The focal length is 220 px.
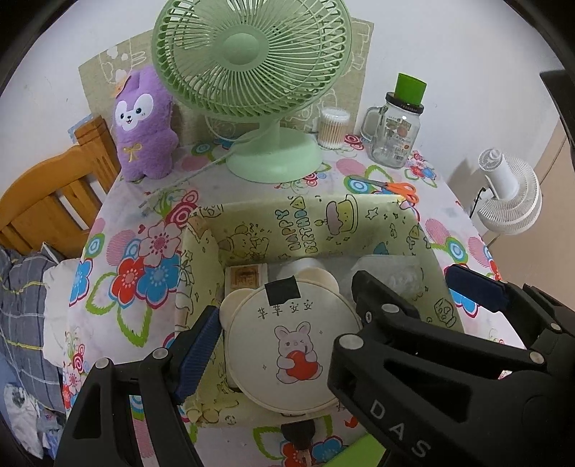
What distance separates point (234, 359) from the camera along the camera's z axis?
0.331ft

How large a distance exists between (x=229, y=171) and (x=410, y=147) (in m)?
0.33

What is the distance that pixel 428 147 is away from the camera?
504mm

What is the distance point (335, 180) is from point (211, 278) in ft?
0.85

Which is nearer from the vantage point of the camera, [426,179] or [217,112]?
[217,112]

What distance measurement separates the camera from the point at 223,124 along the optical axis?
15.41 inches

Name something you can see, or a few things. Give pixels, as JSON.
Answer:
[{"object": "round cream bunny mirror", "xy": [291, 345]}]

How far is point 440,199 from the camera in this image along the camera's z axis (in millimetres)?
340

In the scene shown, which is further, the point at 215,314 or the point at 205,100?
the point at 205,100

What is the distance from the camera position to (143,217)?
0.956 ft

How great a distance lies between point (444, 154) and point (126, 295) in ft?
2.77

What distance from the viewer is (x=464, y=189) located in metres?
0.67

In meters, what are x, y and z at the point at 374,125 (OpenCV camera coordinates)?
(0.162, -0.242, 0.352)

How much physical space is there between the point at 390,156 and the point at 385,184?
6.4 cm

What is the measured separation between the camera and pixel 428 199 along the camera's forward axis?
33.6 cm

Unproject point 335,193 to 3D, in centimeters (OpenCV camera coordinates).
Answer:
(7.0, -8.9, 32.7)

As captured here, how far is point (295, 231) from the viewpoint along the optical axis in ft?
0.66

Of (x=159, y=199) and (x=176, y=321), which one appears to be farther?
(x=159, y=199)
